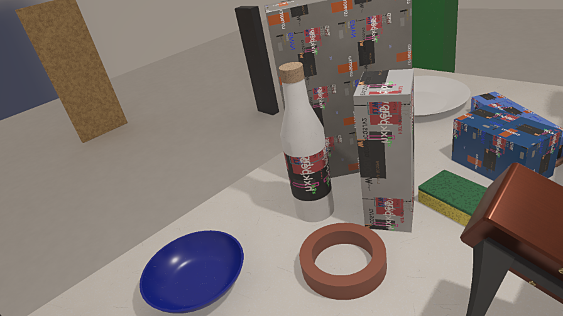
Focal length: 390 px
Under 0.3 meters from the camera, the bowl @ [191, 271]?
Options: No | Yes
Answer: No
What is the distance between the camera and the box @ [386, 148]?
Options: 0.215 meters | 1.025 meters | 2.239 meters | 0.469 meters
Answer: 0.469 meters
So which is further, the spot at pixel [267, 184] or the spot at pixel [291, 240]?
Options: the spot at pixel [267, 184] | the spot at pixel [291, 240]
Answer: the spot at pixel [267, 184]
